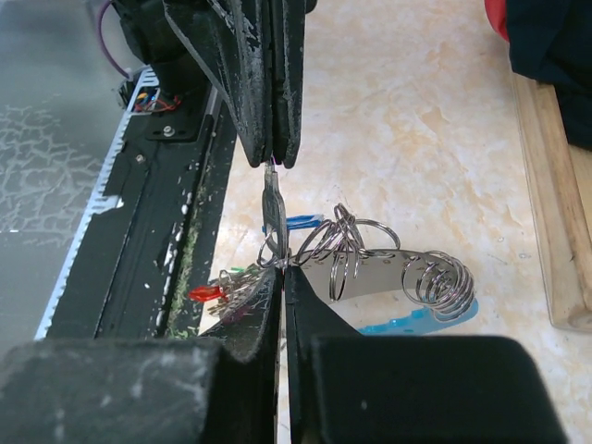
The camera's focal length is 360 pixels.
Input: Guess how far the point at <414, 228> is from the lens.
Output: 372 millimeters
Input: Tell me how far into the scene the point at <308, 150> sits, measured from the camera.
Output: 436 millimeters
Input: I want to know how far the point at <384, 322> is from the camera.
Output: 332 millimeters
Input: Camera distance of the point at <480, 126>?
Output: 422 millimeters
